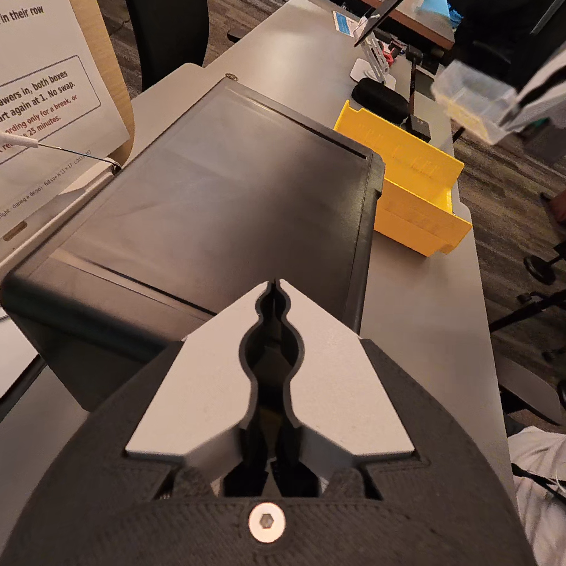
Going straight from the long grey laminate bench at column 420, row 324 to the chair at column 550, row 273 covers 93 inches.
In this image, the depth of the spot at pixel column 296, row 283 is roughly 7 inches.
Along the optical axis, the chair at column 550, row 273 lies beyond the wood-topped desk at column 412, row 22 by 26 inches.
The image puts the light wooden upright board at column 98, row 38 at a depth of 10 inches.
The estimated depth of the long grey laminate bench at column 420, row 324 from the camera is 20 inches.
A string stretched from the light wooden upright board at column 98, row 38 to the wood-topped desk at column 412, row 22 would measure 70 inches.
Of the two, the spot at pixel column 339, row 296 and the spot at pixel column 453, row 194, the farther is the spot at pixel column 453, row 194.
